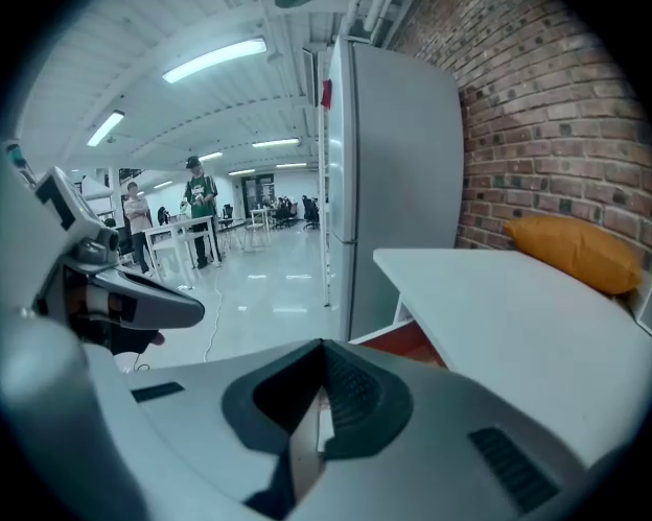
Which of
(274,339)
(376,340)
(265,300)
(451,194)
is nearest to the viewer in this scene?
(376,340)

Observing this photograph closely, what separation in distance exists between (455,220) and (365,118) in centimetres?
55.5

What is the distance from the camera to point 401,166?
1.575ft

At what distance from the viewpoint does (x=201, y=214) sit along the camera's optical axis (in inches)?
73.53

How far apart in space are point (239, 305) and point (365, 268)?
1.26 meters

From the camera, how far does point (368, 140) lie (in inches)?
17.39

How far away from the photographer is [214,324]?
1078mm

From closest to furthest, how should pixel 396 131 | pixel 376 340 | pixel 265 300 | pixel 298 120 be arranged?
pixel 376 340
pixel 396 131
pixel 265 300
pixel 298 120

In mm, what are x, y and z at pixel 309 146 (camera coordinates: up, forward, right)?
(2903, 3489, -408)

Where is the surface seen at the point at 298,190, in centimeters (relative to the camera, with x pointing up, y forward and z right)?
(181.7, 384.6, -71.5)

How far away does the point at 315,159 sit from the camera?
3606 mm

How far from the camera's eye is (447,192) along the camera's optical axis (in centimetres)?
52.7

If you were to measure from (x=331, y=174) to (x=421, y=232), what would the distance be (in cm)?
49.0

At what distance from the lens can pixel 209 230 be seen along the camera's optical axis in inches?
76.34

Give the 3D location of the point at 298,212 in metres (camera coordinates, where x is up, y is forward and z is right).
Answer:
(1.283, 4.056, -0.736)

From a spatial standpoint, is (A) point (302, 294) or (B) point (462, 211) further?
(A) point (302, 294)

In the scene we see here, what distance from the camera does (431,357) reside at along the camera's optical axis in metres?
0.26

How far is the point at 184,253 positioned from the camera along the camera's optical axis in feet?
7.91

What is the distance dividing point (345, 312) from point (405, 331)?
429 mm

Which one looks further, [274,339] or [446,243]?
[274,339]

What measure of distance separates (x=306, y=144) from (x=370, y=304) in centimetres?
426.2

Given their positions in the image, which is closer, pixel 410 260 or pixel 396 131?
pixel 410 260

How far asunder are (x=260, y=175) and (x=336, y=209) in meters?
4.02
